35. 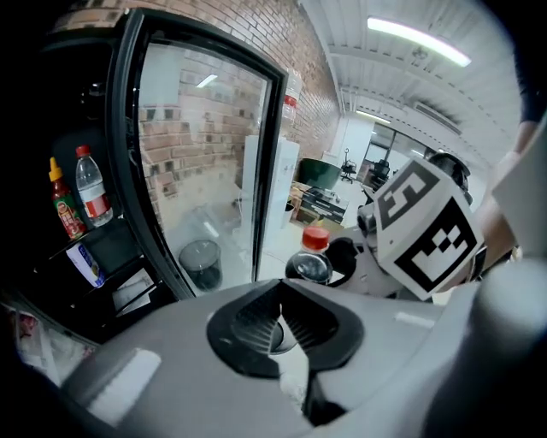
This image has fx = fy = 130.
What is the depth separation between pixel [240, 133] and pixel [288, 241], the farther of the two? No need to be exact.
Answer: Pixel [288, 241] is 3 feet farther back.
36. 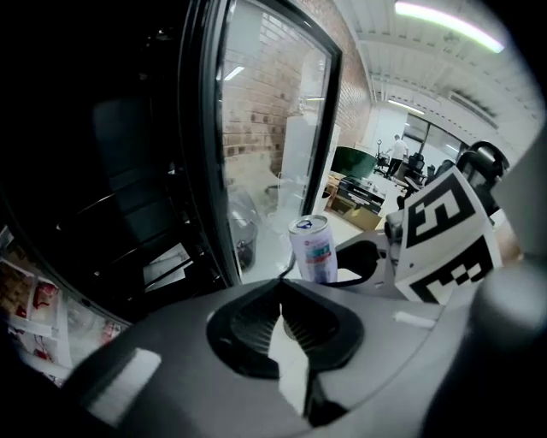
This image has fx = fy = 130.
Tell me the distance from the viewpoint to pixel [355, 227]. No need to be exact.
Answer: Approximately 4 feet.
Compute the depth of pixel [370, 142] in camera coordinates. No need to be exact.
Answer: 11 feet from the camera.
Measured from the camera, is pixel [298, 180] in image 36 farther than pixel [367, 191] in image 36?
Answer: no
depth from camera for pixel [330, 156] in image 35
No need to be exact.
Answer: Around 12 feet.
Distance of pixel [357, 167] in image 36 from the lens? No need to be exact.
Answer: 5 feet, roughly.
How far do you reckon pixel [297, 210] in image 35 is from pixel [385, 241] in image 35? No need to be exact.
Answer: It's about 4 feet.
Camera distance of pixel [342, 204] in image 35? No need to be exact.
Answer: Close to 4 feet.
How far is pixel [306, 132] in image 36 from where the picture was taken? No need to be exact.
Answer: It's 1 foot away.
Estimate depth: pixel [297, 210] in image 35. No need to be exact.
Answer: Its depth is about 5 feet.
